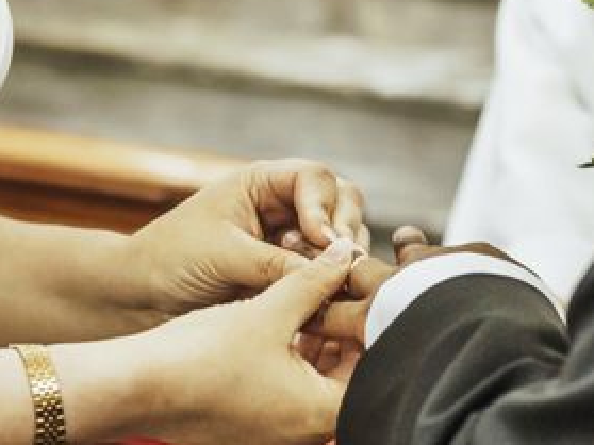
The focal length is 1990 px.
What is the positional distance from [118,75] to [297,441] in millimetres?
4546

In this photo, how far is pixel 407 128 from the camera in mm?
5893

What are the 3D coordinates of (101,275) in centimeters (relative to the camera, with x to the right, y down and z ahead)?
(-21, 6, 209)

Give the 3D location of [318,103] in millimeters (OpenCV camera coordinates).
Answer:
(64, -358, 5981)

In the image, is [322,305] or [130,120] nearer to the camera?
[322,305]

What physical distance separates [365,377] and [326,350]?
35cm

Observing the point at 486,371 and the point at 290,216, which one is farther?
the point at 290,216

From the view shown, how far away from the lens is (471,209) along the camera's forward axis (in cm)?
350

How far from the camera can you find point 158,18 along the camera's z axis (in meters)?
6.44

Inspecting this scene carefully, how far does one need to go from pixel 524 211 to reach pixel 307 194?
53.5 inches

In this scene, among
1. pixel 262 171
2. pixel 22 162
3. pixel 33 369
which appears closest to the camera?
pixel 33 369

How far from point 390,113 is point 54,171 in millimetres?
2867

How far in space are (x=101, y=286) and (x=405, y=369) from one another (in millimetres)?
631

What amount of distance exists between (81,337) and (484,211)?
1.47m

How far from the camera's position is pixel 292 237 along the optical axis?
205 centimetres

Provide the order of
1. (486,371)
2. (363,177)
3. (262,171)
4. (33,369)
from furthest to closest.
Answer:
(363,177) > (262,171) > (33,369) > (486,371)

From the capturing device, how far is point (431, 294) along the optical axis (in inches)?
61.8

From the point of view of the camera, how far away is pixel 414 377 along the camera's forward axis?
4.96ft

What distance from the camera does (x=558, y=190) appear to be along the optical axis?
3.33 metres

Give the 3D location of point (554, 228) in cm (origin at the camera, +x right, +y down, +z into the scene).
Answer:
(43, 1, 330)

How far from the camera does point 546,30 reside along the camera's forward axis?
3.44 metres

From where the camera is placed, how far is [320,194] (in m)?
2.04

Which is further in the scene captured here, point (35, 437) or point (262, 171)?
point (262, 171)
